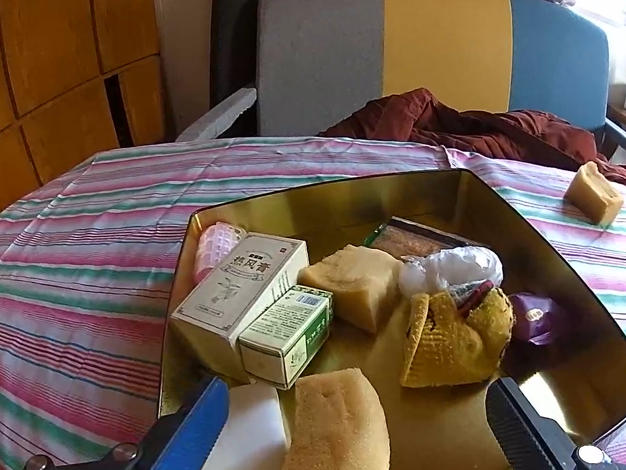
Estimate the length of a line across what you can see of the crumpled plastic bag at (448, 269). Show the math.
Real size ≈ 7.6 cm
Opposite edges: (398, 277), (500, 262)
Size in pixels = √((500 - 398)² + (277 - 262)²) = 103 px
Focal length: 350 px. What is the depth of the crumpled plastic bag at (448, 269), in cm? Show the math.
Distance from the camera = focal length × real size / size in pixels = 350 × 7.6 / 103 = 25.8 cm
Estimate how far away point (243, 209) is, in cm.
30.4
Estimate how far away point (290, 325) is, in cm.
20.0
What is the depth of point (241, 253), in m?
0.24
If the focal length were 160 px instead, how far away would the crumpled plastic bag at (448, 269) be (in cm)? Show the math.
Distance from the camera = focal length × real size / size in pixels = 160 × 7.6 / 103 = 11.8 cm
